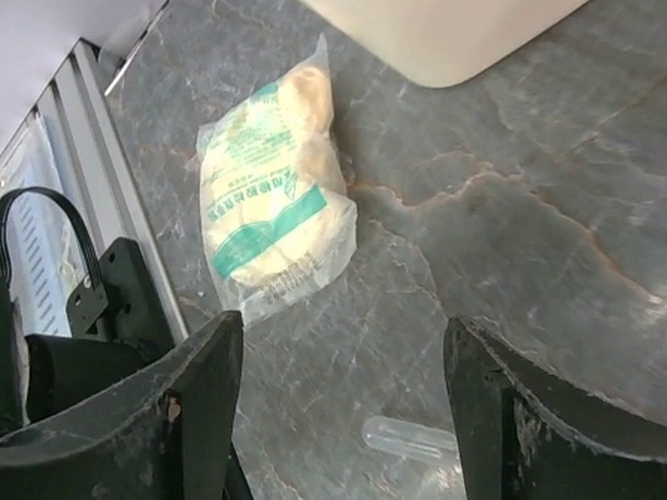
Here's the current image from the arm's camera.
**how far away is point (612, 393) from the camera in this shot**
0.181 metres.

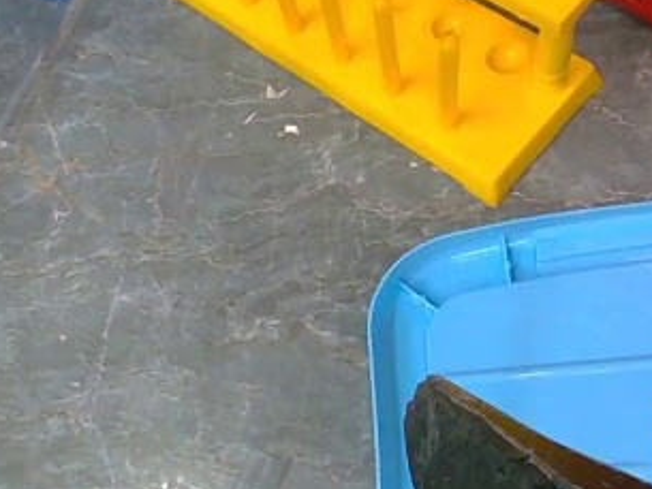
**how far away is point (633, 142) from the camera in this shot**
0.402 metres.

